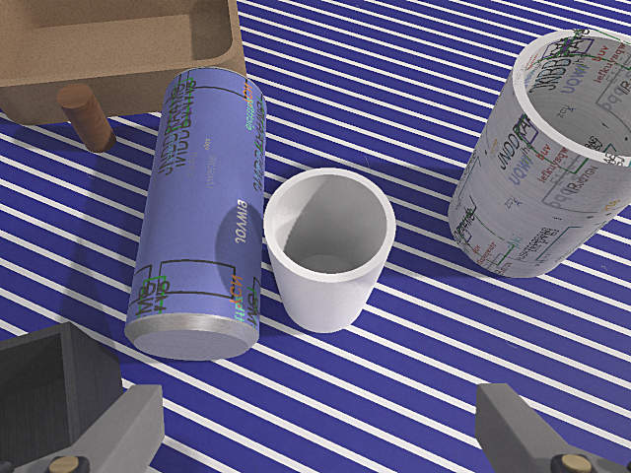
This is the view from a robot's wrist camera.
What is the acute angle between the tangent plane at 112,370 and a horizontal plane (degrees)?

90

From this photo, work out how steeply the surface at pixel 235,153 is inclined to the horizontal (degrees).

36

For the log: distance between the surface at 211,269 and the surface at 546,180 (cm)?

13

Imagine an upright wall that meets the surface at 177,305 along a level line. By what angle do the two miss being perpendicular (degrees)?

1

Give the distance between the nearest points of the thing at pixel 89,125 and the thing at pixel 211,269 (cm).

4

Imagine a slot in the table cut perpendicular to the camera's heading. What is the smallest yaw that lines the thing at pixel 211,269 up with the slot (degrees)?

89

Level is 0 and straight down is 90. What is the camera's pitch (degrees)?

62

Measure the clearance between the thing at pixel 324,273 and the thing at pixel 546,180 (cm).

5

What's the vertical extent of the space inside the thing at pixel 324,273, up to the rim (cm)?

6

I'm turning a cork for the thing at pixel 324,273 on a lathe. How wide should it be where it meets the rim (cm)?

4

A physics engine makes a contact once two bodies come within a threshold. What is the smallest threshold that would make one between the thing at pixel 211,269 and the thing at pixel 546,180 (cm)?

10

